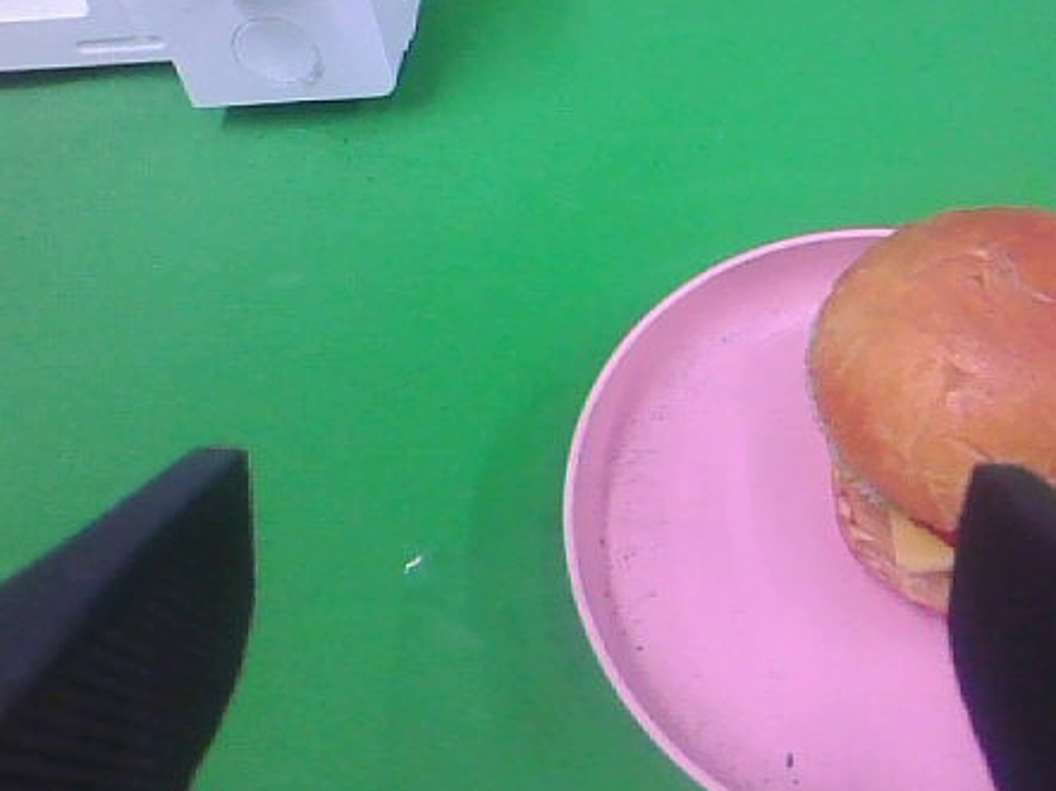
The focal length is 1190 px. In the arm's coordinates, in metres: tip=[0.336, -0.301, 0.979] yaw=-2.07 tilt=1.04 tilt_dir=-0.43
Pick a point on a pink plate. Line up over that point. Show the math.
Pink plate: at (720, 608)
Where the gripper would land: below the picture
Error right in the picture ≈ 0.013 m
Error up in the picture ≈ 0.083 m
Picture right, in the arm's axes = (cos(yaw), sin(yaw)) = (cos(-2.07), sin(-2.07)) = (-0.479, -0.878)
Picture up, in the arm's axes = (-sin(yaw), cos(yaw)) = (0.878, -0.479)
Move = error right × picture right + error up × picture up = 0.013 × (-0.479, -0.878) + 0.083 × (0.878, -0.479) = (0.067, -0.051) m
Target = tip + move = (0.336, -0.301) + (0.067, -0.051) = (0.403, -0.352) m
Distance to move = √(0.067² + (-0.051)²) = 0.084 m
Lined up to begin with (within 0.02 m)? 0.084 ≥ 0.02, so no
